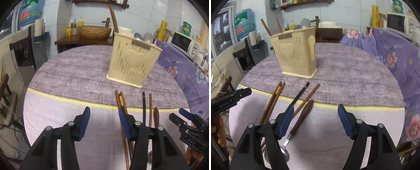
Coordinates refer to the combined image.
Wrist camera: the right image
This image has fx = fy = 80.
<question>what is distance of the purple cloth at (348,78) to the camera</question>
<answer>246 millimetres</answer>
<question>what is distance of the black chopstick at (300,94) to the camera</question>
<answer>215 millimetres</answer>
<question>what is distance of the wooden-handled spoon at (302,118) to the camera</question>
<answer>161 millimetres</answer>
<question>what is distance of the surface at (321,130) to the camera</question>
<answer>142 millimetres</answer>
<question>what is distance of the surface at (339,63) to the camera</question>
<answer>317 millimetres</answer>
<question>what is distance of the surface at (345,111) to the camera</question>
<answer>91 millimetres</answer>
